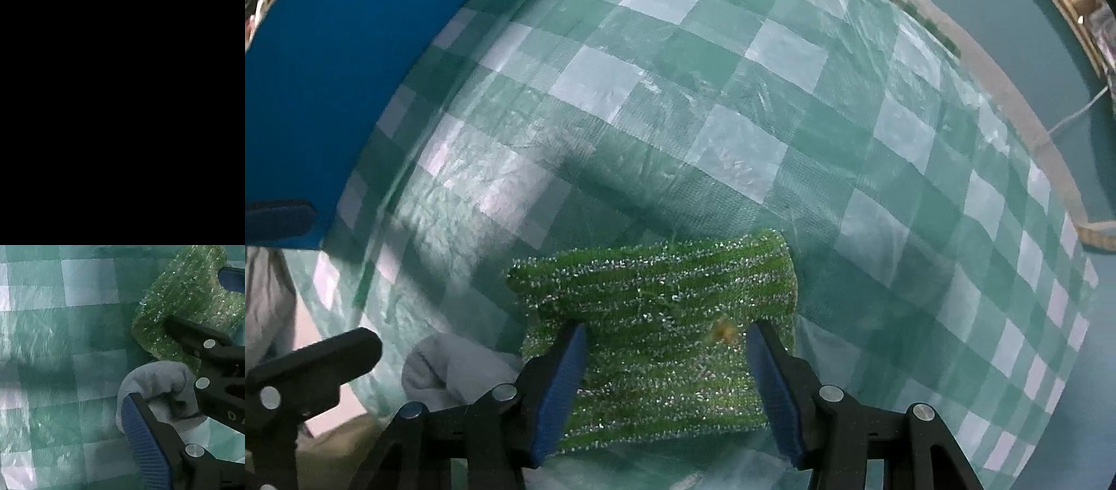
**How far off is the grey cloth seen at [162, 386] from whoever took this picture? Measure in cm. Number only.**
15.4

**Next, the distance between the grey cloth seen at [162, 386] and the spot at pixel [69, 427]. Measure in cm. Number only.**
6.7

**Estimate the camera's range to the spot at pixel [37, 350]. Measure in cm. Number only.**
16.1

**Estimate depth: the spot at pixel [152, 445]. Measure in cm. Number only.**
9.2

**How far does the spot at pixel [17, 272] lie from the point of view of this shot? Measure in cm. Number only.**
15.0

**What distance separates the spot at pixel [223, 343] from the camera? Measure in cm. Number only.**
14.3

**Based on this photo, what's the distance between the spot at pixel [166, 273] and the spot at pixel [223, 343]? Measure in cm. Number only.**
6.6

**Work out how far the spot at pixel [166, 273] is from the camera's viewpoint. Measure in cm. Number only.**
17.8

